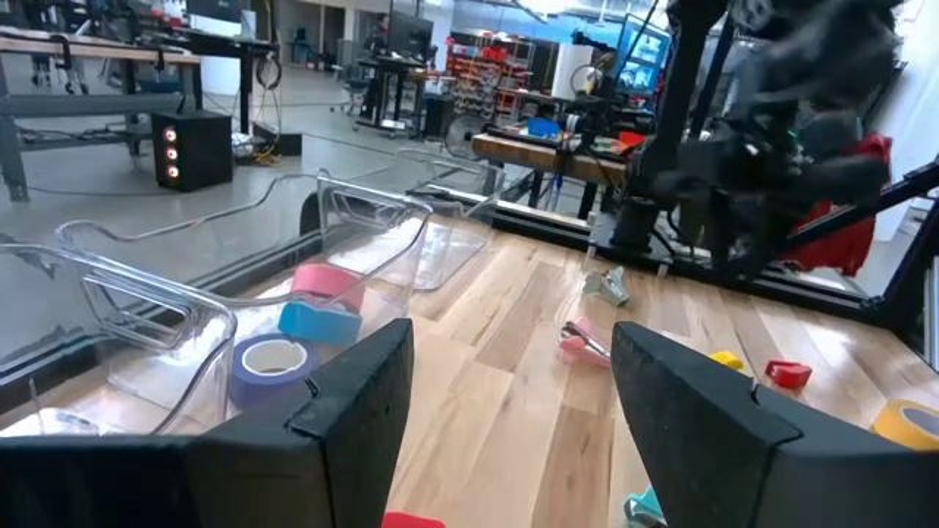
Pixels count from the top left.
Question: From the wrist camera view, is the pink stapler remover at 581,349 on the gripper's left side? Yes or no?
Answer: No

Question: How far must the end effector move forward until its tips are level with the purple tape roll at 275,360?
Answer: About 19.5 centimeters

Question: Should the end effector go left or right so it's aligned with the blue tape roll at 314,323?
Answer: Left

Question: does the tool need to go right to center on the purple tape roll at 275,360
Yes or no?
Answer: No

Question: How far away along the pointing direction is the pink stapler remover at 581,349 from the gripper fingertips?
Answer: About 31.0 centimeters

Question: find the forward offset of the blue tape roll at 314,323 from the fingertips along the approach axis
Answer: About 23.0 centimeters

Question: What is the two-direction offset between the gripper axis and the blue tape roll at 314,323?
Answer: Left: 13.2 centimeters, down: 10.8 centimeters

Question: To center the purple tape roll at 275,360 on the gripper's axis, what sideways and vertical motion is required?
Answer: Left: 15.1 centimeters, down: 12.0 centimeters

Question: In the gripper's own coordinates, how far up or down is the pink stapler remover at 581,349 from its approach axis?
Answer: Down: 17.6 centimeters

